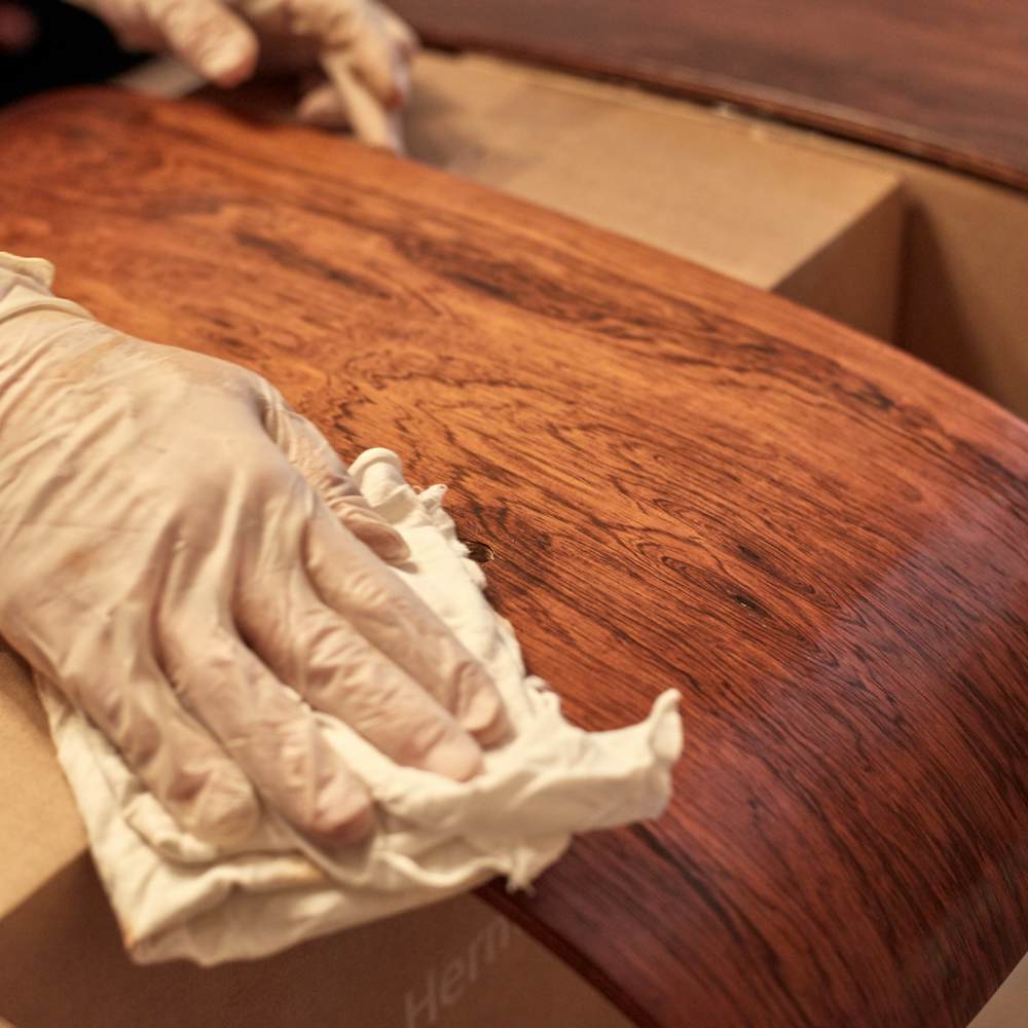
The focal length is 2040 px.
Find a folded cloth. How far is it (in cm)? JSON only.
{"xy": [412, 804], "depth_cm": 64.5}
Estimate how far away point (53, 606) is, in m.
0.698
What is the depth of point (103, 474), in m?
0.720
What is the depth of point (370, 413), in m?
0.870
